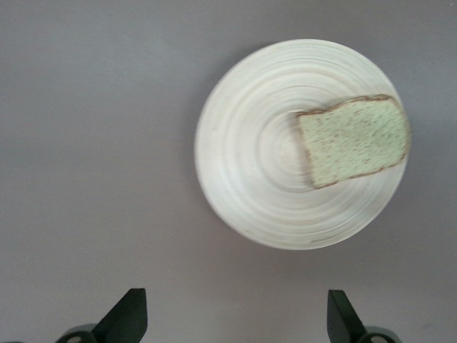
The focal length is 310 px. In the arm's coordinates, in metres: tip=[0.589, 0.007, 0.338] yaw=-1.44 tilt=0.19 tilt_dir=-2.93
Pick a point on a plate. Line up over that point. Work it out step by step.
Plate: at (251, 166)
Spot straight below the gripper: (246, 176)
Offset right in the picture ≈ 0.008 m
Offset up in the picture ≈ 0.014 m
Picture right, in the arm's axes = (cos(yaw), sin(yaw)) = (cos(-1.44), sin(-1.44)) = (0.130, -0.991)
Picture up, in the arm's axes = (-sin(yaw), cos(yaw)) = (0.991, 0.130)
Move = offset right × picture right + offset up × picture up = 0.008 × (0.130, -0.991) + 0.014 × (0.991, 0.130) = (0.015, -0.006) m
Goal = tip + move = (0.589, 0.007) + (0.015, -0.006) = (0.604, 0.001) m
Length of the move = √(0.015² + (-0.006)²) = 0.016 m
Already lined up (within 0.02 m)? 0.016 < 0.02, so yes
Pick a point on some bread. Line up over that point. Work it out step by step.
Bread: at (357, 138)
Spot straight below the gripper: (246, 176)
Offset right in the picture ≈ 0.158 m
Offset up in the picture ≈ 0.057 m
Picture right, in the arm's axes = (cos(yaw), sin(yaw)) = (cos(-1.44), sin(-1.44)) = (0.130, -0.991)
Picture up, in the arm's axes = (-sin(yaw), cos(yaw)) = (0.991, 0.130)
Move = offset right × picture right + offset up × picture up = 0.158 × (0.130, -0.991) + 0.057 × (0.991, 0.130) = (0.077, -0.149) m
Goal = tip + move = (0.589, 0.007) + (0.077, -0.149) = (0.666, -0.142) m
Length of the move = √(0.077² + (-0.149)²) = 0.168 m
Already lined up (within 0.02 m)? 0.168 ≥ 0.02, so no
